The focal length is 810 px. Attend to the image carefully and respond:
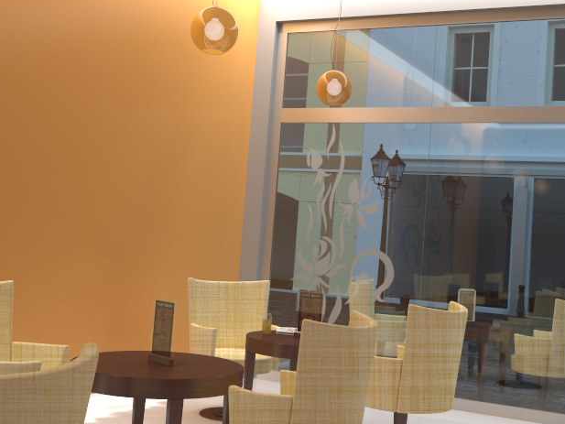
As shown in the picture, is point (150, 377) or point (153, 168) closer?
point (150, 377)

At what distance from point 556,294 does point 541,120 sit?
147 cm

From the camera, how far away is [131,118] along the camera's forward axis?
21.2 feet

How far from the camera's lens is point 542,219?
6.73 metres

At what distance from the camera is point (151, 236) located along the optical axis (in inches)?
267

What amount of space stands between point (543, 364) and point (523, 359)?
169mm

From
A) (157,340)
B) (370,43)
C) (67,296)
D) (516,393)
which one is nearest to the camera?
(157,340)

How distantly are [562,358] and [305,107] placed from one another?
330 centimetres

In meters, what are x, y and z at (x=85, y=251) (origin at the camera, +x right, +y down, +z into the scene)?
(-1.45, 0.29, 6.10)

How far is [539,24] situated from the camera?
6836 millimetres

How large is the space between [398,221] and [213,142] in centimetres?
184

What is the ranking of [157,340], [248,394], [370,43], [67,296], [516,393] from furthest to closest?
[370,43] → [516,393] → [67,296] → [157,340] → [248,394]

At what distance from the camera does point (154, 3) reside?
6.64 meters

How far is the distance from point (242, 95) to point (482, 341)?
3.22 m

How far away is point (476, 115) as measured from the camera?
277 inches

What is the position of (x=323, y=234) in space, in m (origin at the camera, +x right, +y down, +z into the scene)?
(0.39, 0.22, 7.69)

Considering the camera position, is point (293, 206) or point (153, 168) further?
point (293, 206)

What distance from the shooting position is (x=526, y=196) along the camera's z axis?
6.81 m

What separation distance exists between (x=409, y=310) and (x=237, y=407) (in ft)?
5.27

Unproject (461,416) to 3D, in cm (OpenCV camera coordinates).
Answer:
(149, 169, 673)

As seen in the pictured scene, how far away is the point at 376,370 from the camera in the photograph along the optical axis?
5048 millimetres

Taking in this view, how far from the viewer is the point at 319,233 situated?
7.72 meters

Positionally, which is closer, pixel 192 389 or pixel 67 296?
pixel 192 389
